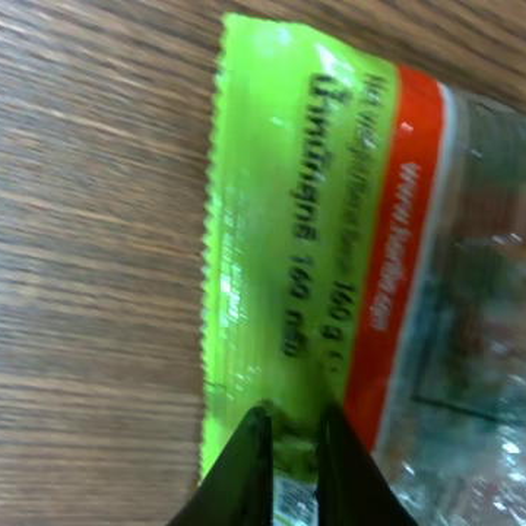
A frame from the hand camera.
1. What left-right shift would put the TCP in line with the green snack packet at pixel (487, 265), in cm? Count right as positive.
3.7
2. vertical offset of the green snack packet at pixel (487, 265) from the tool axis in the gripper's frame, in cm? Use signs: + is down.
-3.2
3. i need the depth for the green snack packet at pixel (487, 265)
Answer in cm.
9.1
